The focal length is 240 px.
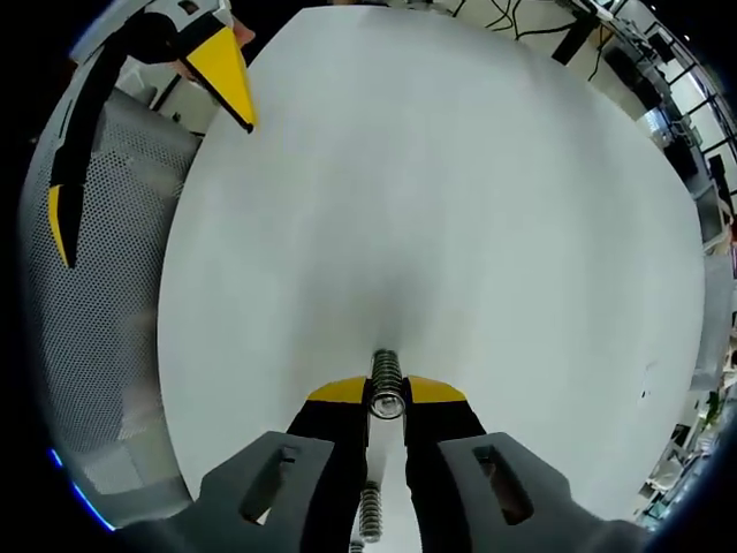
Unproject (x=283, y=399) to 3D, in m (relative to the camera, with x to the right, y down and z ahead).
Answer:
(-0.063, 0.084, 0.139)

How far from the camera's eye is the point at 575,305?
0.500 ft

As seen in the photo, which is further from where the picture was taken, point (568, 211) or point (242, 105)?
point (568, 211)

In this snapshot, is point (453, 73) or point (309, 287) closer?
point (309, 287)

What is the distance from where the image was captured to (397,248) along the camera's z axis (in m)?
0.152

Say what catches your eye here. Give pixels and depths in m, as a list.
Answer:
- spring (386, 371): 0.121 m

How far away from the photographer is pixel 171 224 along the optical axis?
0.152 m

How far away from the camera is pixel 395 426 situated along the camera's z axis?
139mm

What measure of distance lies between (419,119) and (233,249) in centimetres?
17.0

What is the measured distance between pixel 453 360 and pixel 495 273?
64 millimetres

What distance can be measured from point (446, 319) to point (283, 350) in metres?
0.105

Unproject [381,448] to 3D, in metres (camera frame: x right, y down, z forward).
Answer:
(0.002, 0.121, 0.137)

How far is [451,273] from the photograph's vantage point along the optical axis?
151 millimetres

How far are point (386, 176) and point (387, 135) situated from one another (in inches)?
1.45

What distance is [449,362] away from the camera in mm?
145

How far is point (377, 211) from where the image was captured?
0.154 meters

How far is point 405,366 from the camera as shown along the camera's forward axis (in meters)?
0.144

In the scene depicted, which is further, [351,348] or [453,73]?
[453,73]
